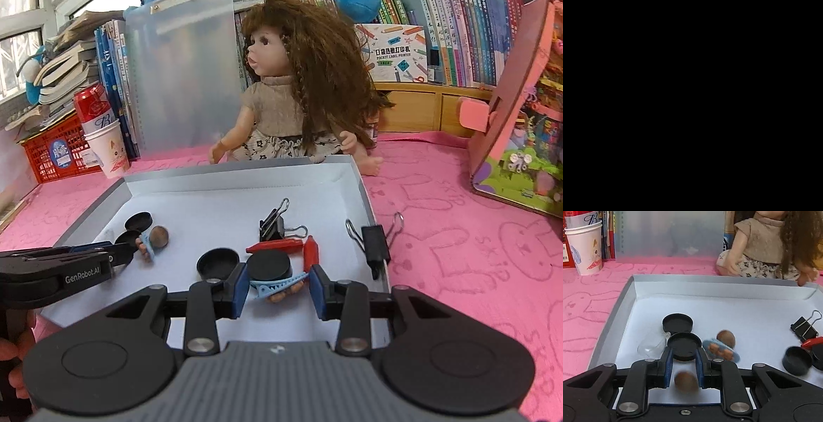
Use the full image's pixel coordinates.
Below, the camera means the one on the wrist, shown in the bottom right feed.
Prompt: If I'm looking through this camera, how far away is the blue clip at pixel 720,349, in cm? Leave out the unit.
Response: 17.0

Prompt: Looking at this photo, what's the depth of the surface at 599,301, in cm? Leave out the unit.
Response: 25.0

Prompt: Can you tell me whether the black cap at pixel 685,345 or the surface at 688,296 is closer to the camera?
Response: black cap at pixel 685,345

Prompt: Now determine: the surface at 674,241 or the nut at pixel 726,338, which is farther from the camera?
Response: surface at 674,241

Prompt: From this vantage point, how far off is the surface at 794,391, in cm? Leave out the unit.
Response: 6.6

